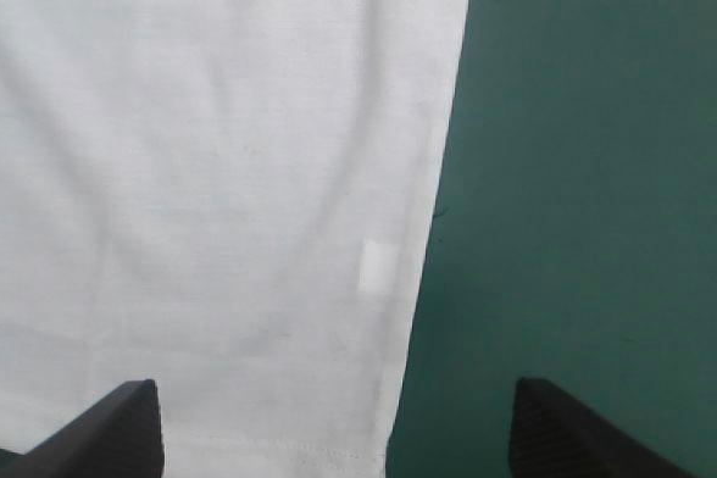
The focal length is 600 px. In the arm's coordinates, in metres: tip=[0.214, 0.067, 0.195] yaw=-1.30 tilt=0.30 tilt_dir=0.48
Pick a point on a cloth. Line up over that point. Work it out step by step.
Cloth: at (187, 188)
Where the gripper would land: (346, 327)
Error right in the image ≈ -0.063 m
Error up in the image ≈ 0.053 m
Image right, in the arm's axes = (cos(yaw), sin(yaw)) = (cos(-1.30), sin(-1.30)) = (0.267, -0.964)
Image up, in the arm's axes = (-sin(yaw), cos(yaw)) = (0.964, 0.267)
Move = error right × image right + error up × image up = -0.063 × (0.267, -0.964) + 0.053 × (0.964, 0.267) = (0.034, 0.075) m
Goal = tip + move = (0.214, 0.067) + (0.034, 0.075) = (0.248, 0.142) m
Length of the move = √(0.034² + 0.075²) = 0.082 m
Lined up already (within 0.02 m)? 0.082 ≥ 0.02, so no
